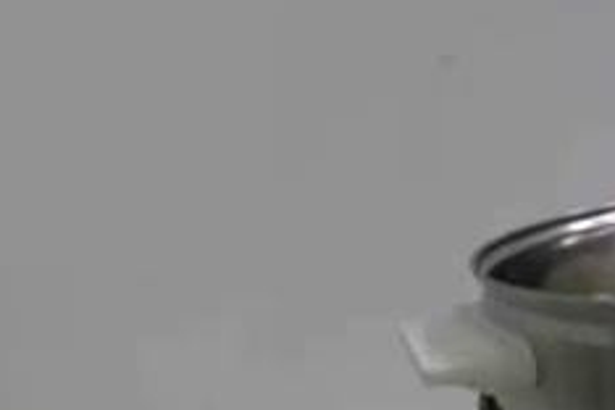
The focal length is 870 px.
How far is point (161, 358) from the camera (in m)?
0.72
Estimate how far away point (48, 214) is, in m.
0.69
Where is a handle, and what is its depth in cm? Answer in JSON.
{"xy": [469, 353], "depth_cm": 35.7}
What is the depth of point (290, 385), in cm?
71.8
